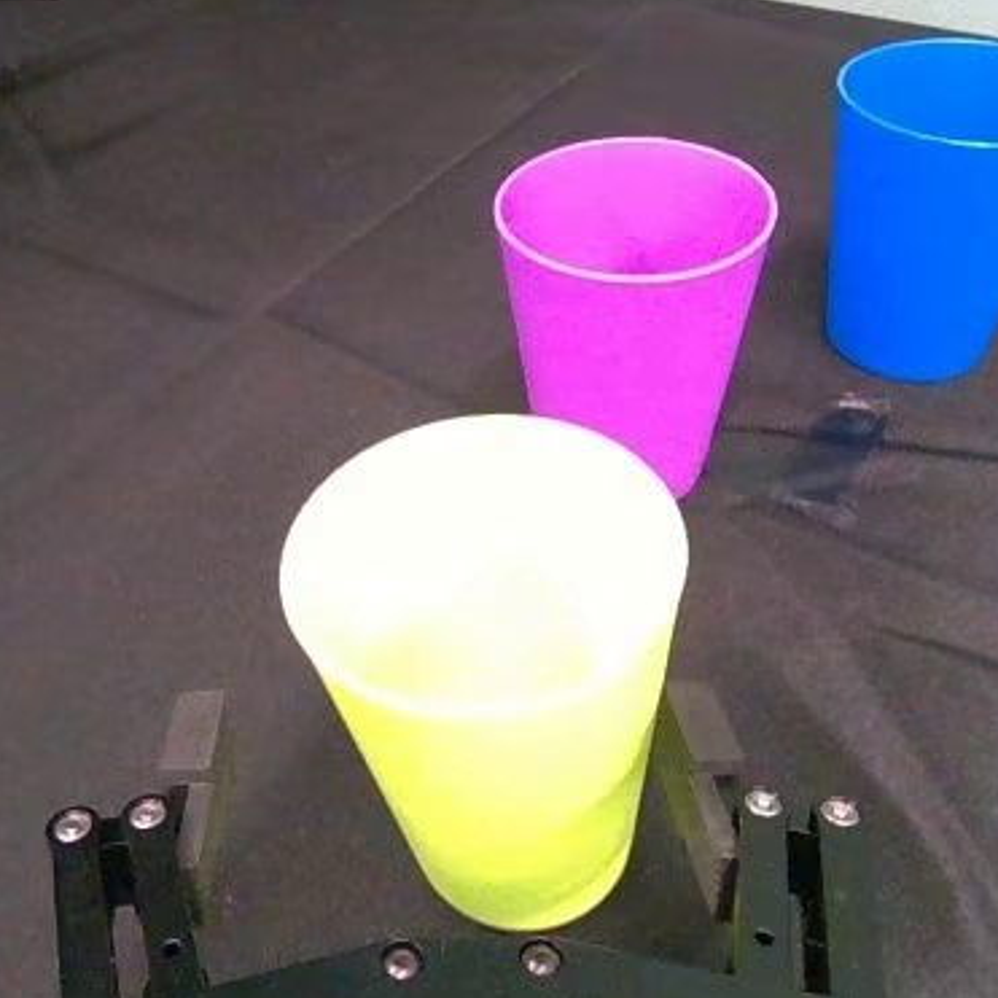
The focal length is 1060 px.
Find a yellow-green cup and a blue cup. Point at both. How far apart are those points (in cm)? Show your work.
Yellow-green cup: at (477, 716), depth: about 13.7 cm
Blue cup: at (967, 219), depth: about 26.4 cm
Gap across the image: about 15.9 cm
Depth gap = 26.4 - 13.7 = 12.7 cm
Straight-line distance = sqrt(gap across the image^2 + depth gap^2) = sqrt(15.9^2 + 12.7^2) = 20.3 cm
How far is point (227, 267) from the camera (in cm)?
39.0
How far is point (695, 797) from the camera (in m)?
0.15
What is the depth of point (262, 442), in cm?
31.5
